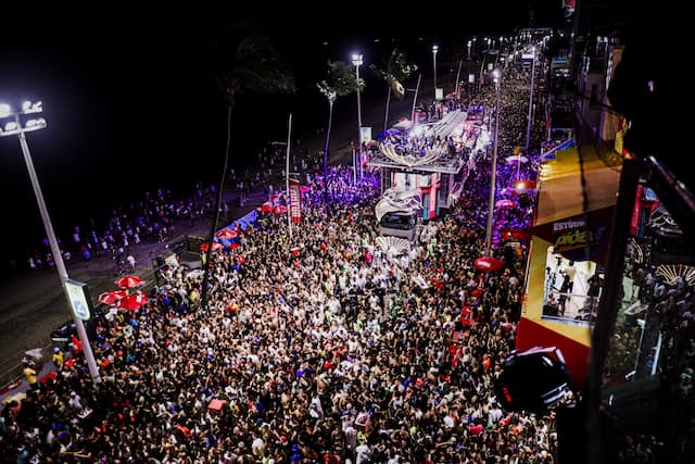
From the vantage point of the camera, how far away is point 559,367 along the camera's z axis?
19.5 ft

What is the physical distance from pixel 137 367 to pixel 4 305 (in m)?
11.5

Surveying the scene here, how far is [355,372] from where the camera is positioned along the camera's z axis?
41.0ft

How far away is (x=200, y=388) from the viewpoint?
41.1ft

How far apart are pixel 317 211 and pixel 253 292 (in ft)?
31.5

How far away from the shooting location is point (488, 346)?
13102 millimetres

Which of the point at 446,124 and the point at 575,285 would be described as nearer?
the point at 575,285

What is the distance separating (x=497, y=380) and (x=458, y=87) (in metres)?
62.7

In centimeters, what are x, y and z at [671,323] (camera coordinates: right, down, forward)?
(715, 201, 1078)

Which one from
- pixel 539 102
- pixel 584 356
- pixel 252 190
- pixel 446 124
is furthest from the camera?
pixel 539 102

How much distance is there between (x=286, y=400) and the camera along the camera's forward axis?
11688mm

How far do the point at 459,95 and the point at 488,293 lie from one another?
166 feet

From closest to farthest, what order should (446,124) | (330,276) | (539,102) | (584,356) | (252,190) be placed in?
1. (584,356)
2. (330,276)
3. (446,124)
4. (252,190)
5. (539,102)

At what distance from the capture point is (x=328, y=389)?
40.2 ft

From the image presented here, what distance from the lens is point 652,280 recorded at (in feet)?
42.1

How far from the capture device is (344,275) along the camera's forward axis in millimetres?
17938

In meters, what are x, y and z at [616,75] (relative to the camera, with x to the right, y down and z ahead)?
(2.18, -1.27, 3.96)

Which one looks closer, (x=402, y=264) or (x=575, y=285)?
(x=575, y=285)

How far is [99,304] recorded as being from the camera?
20.4m

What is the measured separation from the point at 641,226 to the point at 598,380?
35.0 ft

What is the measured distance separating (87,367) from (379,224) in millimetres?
13098

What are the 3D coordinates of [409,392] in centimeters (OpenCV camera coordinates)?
(148, 381, 1159)

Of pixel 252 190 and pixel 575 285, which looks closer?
pixel 575 285
